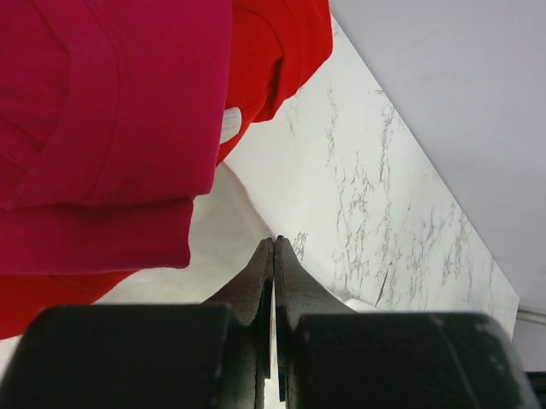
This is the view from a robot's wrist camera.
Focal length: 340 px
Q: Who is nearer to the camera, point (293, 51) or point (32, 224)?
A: Point (32, 224).
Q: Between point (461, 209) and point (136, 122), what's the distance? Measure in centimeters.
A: 57.8 centimetres.
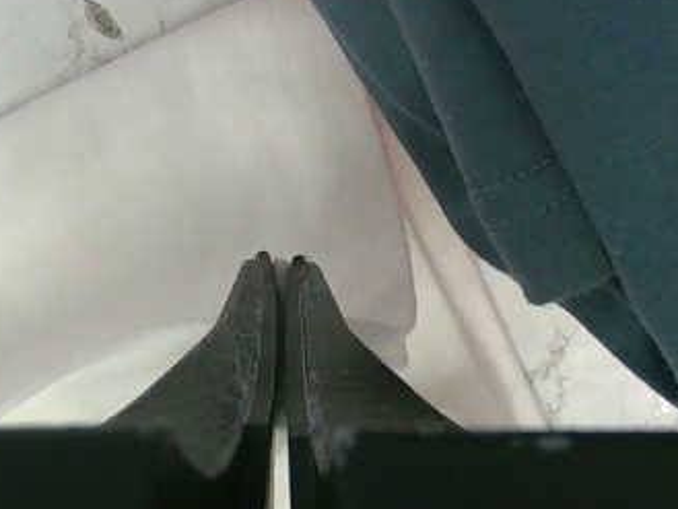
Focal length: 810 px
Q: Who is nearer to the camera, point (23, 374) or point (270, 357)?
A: Point (270, 357).
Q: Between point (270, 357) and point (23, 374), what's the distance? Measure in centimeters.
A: 14.8 centimetres.
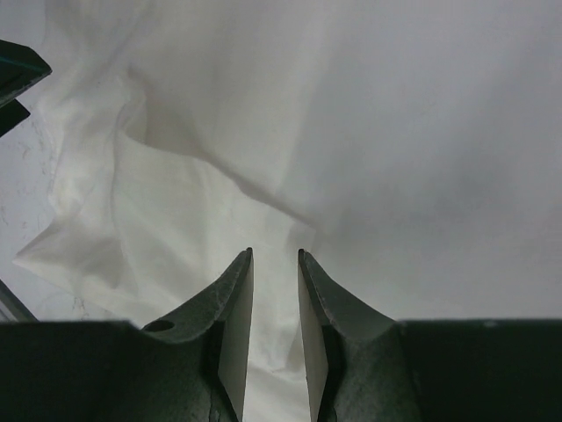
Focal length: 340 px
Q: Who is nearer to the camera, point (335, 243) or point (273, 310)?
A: Point (335, 243).
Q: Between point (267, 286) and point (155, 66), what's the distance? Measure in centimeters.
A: 13.9 centimetres.
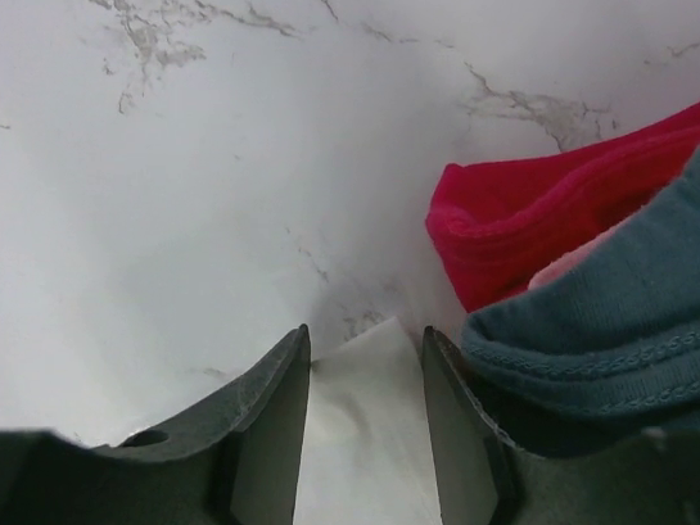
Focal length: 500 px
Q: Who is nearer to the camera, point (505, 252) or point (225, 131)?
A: Point (505, 252).
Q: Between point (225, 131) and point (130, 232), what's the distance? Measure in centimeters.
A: 4.6 centimetres.
